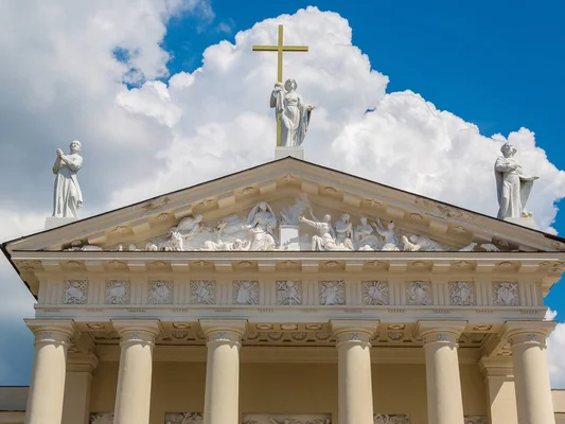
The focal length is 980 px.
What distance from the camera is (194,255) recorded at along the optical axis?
24.3 m

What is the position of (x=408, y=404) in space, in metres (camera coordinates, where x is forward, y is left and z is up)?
(27.18, -3.51, -5.35)

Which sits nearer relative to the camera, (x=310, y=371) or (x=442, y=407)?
(x=442, y=407)

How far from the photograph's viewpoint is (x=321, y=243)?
2481 centimetres

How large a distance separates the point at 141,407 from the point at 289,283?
4738 millimetres

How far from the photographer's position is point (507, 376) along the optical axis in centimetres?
2697

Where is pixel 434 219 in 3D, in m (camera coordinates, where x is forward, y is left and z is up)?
(24.87, -3.86, -0.20)

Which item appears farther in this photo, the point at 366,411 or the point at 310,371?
the point at 310,371

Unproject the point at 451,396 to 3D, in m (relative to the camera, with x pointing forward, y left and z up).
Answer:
(23.43, -4.04, -4.43)

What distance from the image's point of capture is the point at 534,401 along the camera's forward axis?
2344 centimetres

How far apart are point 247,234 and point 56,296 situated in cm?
505

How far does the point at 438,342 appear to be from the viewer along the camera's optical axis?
2401 cm

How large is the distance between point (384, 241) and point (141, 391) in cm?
714

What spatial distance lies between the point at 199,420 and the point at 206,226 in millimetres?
5642

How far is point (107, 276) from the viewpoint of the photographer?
975 inches

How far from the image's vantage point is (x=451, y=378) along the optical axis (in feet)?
77.5

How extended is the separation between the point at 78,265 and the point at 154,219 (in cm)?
221

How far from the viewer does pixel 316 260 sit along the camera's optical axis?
24186 millimetres

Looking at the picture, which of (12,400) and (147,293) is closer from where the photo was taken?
(147,293)

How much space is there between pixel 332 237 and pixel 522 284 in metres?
4.90

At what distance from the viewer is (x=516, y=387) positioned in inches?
941
